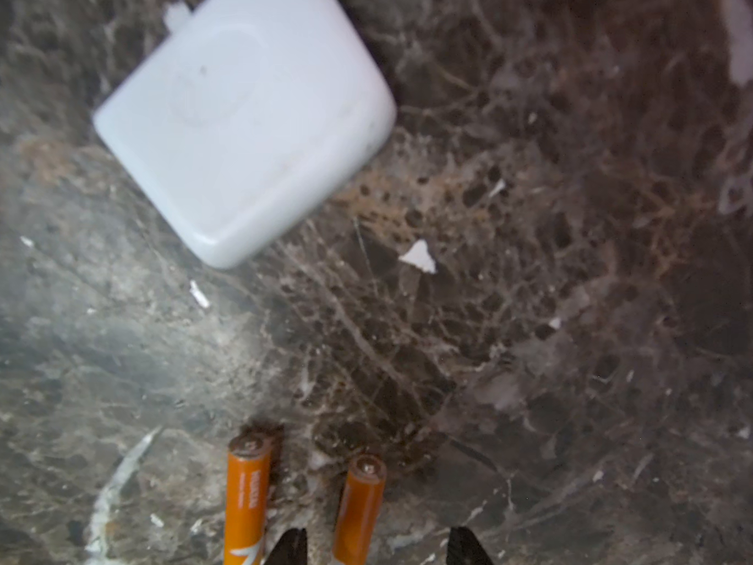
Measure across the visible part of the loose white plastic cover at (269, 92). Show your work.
Actual size ≈ 4.9 cm
Endpoints: (143, 192), (353, 26)
Size in the image = √((353 − 143)² + (192 − 26)²) = 268 px
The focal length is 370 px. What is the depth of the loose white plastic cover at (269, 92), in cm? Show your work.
Depth = focal length × actual size ÷ size in the image = 370 × 4.9 ÷ 268 = 6.8 cm
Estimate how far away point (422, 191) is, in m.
0.081
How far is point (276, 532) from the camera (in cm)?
10.8
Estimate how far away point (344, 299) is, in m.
0.087
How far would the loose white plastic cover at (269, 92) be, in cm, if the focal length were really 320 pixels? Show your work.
Depth = focal length × actual size ÷ size in the image = 320 × 4.9 ÷ 268 = 5.9 cm
